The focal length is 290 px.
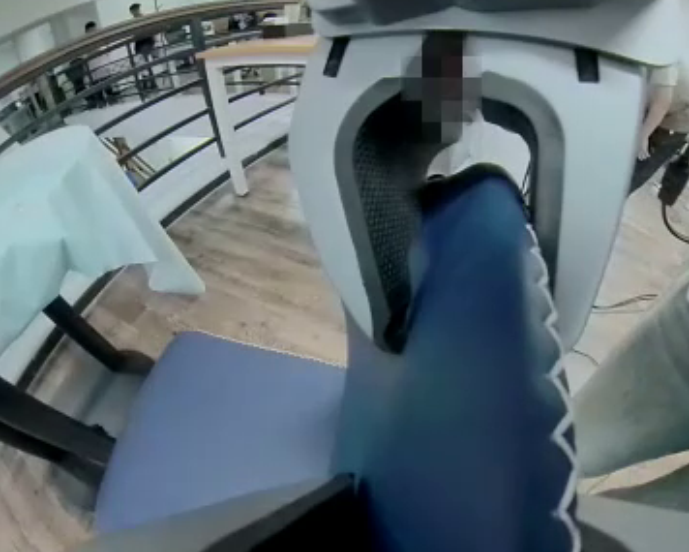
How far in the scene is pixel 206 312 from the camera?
1.120 meters

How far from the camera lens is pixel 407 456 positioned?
83 mm

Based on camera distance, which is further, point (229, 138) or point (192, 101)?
point (192, 101)

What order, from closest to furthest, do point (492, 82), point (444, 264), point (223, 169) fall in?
1. point (492, 82)
2. point (444, 264)
3. point (223, 169)

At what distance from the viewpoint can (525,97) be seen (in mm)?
64

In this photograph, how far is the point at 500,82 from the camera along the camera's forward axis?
0.220ft

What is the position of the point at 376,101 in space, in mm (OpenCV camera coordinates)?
(8, -53, 85)

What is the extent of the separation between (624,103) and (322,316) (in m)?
1.054

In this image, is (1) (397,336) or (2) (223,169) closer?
(1) (397,336)

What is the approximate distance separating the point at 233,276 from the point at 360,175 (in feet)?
4.080

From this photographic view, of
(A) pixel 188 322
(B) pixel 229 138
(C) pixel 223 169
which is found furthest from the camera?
(C) pixel 223 169

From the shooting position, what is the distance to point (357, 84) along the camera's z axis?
88 millimetres

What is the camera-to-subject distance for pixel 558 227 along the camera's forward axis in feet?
0.217

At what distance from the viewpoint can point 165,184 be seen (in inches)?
67.56

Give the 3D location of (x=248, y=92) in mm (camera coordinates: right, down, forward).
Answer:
(-676, -1247, 1919)

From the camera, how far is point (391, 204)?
10.8 cm

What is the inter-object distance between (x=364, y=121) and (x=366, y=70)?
1.6 centimetres

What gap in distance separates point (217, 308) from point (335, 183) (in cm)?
115.2

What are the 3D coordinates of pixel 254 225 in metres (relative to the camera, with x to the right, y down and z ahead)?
(-0.441, -0.251, 1.478)

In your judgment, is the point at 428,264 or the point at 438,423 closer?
the point at 438,423

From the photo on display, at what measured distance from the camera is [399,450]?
0.087m

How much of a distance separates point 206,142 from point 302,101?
6.598 feet

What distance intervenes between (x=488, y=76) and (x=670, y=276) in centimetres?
226.4
